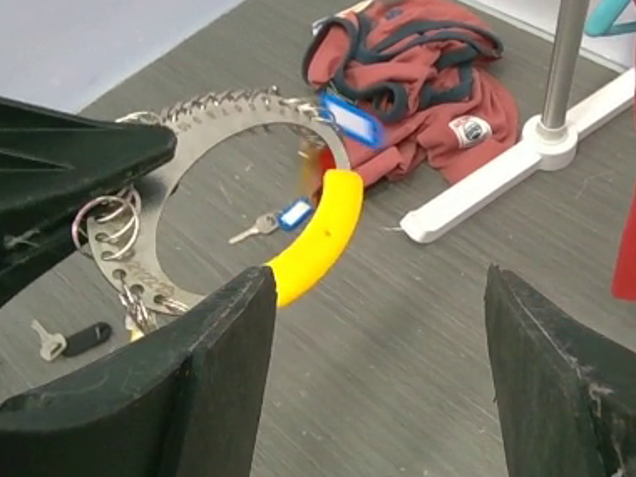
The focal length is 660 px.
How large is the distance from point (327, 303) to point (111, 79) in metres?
0.491

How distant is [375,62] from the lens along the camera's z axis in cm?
69.2

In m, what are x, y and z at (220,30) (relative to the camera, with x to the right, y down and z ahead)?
(-0.129, -0.278, 0.881)

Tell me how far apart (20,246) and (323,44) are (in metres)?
0.555

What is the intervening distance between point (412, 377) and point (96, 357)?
0.957 ft

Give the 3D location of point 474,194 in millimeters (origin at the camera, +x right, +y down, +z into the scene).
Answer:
(153, -43, 629)

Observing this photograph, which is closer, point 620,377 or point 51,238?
point 620,377

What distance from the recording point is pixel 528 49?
762 millimetres

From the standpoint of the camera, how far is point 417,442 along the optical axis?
0.529 metres

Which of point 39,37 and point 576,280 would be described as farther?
point 39,37

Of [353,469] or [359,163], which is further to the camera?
[359,163]

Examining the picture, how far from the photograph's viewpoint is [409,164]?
0.662 m

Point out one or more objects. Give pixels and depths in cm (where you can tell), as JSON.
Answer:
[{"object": "keyring", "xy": [322, 233]}, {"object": "loose blue key", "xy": [283, 221], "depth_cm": 67.4}]

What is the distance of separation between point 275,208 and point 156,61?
1.022 feet

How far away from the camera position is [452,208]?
2.050 ft

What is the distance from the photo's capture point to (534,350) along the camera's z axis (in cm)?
9.7

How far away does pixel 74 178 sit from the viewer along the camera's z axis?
227 millimetres

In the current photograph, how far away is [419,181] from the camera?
0.678 meters
